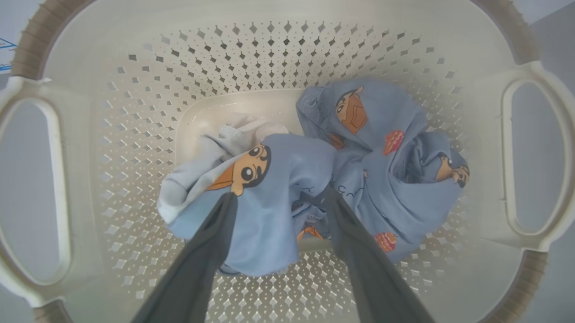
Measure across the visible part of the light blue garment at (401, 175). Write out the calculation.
Real size ≈ 13.9 cm
Endpoints: (331, 85), (439, 225)
Apparent size = √((439 - 331)² + (225 - 85)²) = 177 px
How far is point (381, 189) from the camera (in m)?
0.14
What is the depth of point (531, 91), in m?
0.12
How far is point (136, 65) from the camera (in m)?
0.14
